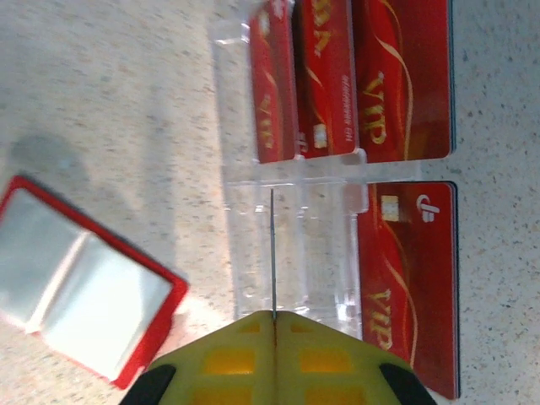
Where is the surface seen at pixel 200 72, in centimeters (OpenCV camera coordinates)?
(-5.0, -9.4, 23.1)

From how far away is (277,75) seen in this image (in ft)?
0.57

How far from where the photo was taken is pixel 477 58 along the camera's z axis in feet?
0.70

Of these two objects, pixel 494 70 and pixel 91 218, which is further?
pixel 91 218

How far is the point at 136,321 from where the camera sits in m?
0.25

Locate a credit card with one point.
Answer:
(272, 254)

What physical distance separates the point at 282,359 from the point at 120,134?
0.738 feet

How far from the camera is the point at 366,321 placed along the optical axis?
16.8cm

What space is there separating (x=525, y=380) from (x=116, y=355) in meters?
0.31

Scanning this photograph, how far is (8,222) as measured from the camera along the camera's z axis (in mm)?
254

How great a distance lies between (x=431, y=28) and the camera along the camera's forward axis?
12.5cm

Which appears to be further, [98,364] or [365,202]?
[98,364]

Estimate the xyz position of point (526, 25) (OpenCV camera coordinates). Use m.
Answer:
(0.164, -0.116, 0.211)

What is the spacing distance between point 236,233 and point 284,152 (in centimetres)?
8.8

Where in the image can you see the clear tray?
(316, 245)

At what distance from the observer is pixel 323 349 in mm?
71

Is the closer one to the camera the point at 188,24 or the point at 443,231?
the point at 443,231

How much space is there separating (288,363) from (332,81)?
0.12m

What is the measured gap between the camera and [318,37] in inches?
5.98
